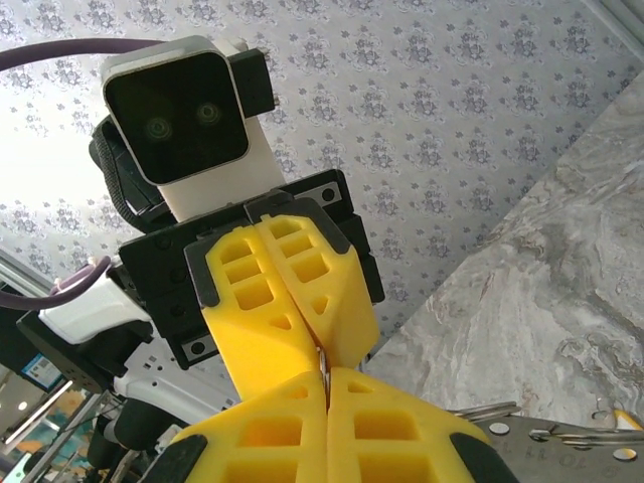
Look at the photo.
The distance between the lens and the spot at pixel (502, 308) is 51.4 cm.
The real-world distance between the spot at pixel (626, 240) and the spot at pixel (255, 233) is approximately 44.1 cm.
The camera sees the spot at pixel (181, 89) at a depth of 13.5 cm.
Along the optical axis, the spot at pixel (601, 423) lies beyond the spot at pixel (255, 233) by 17.5 cm.
